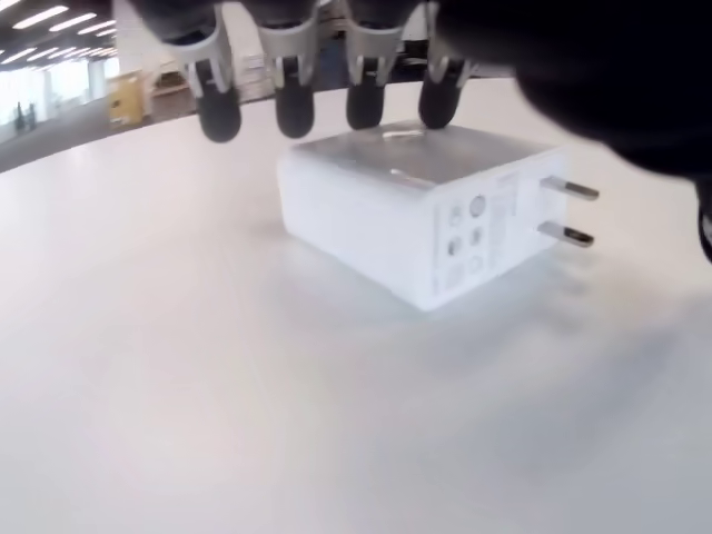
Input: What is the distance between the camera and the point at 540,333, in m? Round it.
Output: 0.09 metres, roughly.
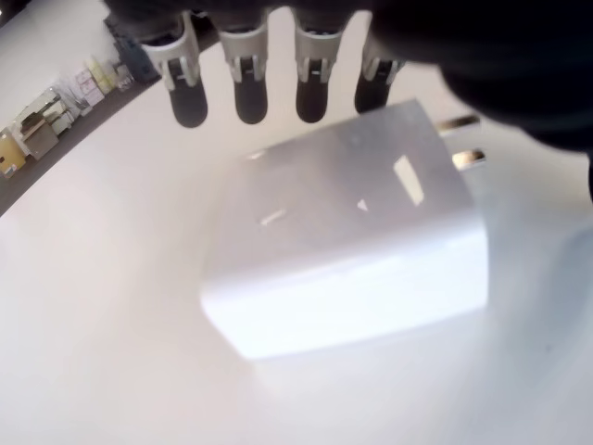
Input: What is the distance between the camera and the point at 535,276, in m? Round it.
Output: 0.08 metres, roughly.
